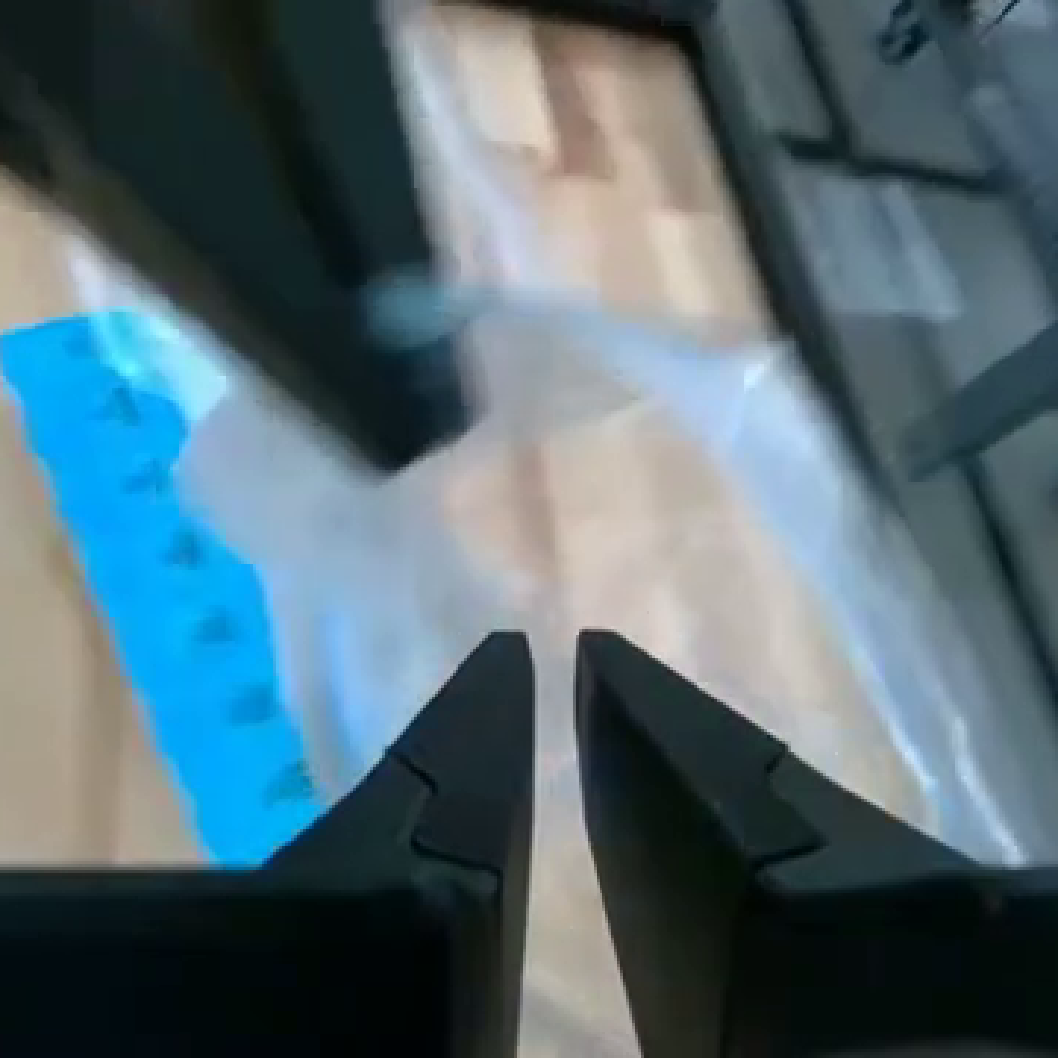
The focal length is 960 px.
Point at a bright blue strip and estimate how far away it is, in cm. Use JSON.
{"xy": [157, 574], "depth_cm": 28.9}
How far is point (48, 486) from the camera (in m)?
0.322
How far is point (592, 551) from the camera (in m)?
0.383
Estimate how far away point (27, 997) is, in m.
0.036
